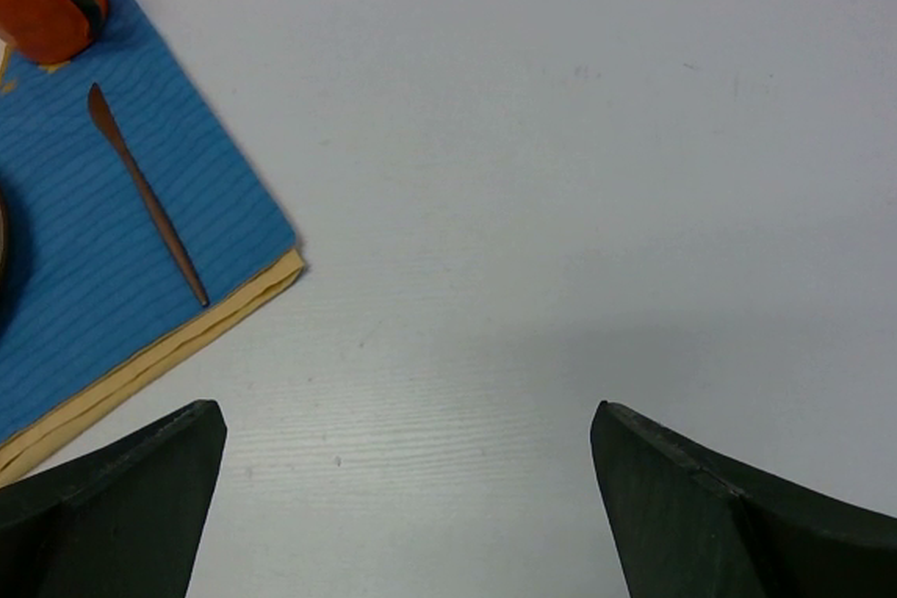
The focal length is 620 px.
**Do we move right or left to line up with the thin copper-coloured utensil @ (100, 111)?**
Confirmed: left.

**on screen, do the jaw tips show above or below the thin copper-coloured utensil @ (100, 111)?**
The jaw tips appear below the thin copper-coloured utensil @ (100, 111) in the picture.

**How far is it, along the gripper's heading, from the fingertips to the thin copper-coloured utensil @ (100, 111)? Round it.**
The thin copper-coloured utensil @ (100, 111): 32 cm.

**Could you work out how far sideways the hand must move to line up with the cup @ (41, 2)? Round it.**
25 cm left, approximately.

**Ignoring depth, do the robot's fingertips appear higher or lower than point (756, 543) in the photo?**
In the photo, the robot's fingertips appear higher than point (756, 543).

